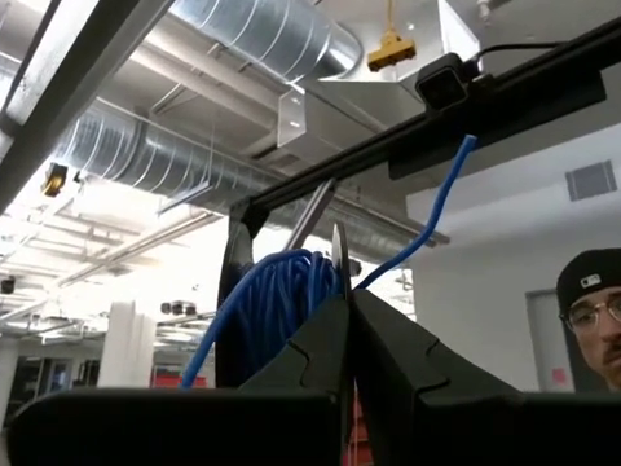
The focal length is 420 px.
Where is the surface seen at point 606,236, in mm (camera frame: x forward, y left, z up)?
(2969, -2110, -24)

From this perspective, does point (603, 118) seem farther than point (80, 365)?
No

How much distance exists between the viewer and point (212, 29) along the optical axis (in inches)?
56.62

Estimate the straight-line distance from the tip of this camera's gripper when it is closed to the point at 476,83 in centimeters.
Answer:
41.6

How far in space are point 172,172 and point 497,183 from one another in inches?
103.91

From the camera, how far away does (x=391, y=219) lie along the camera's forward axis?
3577 mm

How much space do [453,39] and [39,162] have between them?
5.833 ft

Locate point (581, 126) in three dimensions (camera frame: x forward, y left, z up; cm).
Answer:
(310.2, -201.6, 79.3)

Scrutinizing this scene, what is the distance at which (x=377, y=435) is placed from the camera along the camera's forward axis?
81mm

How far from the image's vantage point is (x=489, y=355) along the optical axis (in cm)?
334.4

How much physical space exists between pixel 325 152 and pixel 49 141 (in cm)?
123.6

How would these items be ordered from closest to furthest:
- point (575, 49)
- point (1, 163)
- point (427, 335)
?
point (427, 335), point (575, 49), point (1, 163)

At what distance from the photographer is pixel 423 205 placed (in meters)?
3.88

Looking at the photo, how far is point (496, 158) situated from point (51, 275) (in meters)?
4.85

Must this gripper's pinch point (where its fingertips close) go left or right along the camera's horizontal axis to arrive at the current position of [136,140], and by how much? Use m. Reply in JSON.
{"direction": "left", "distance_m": 1.048}

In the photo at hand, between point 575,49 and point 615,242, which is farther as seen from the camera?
point 615,242

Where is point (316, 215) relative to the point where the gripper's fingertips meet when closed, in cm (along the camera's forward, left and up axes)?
(54.7, 0.1, 4.7)

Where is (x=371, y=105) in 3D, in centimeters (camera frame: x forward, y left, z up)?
(186.2, -27.2, 56.4)

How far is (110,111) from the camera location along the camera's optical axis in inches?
94.41

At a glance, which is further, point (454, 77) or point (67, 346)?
point (67, 346)

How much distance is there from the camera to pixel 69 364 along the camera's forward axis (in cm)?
456.3

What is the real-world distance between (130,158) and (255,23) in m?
1.43

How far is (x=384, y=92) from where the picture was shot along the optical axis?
1787mm

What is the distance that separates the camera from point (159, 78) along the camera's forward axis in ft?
8.03

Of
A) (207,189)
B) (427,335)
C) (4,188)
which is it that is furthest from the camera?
(207,189)

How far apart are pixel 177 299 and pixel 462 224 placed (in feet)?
9.91

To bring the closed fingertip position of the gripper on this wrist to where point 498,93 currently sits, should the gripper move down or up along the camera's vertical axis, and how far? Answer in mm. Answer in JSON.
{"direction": "up", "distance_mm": 164}
